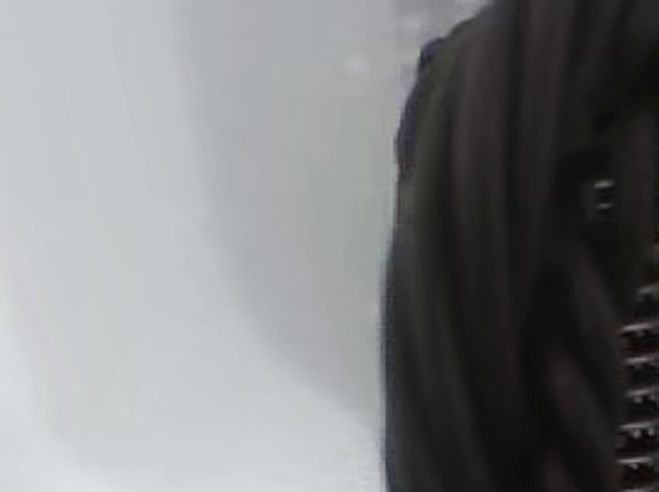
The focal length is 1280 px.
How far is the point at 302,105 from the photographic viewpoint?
22.3 centimetres

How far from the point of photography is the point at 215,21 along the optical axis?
0.218 meters

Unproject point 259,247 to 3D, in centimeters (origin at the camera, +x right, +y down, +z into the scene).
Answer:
(-1.2, 0.0, 22.9)

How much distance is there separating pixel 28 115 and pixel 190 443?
6.4 cm

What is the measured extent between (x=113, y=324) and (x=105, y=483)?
0.030 metres

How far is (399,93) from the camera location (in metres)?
0.225

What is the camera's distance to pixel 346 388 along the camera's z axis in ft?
0.783

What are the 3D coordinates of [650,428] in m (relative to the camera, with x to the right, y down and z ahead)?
(0.055, 0.031, 0.214)

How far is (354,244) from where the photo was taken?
0.759 ft

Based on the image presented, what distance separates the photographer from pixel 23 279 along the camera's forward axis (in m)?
0.224

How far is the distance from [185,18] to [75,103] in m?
0.022

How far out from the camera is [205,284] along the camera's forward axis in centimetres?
22.9

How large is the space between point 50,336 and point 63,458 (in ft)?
0.075

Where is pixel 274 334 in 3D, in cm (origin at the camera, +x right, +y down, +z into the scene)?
(-1.0, 1.6, 23.3)

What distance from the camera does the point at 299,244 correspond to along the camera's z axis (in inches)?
9.04

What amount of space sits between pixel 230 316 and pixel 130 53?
0.048 m

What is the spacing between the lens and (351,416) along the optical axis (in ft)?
0.787
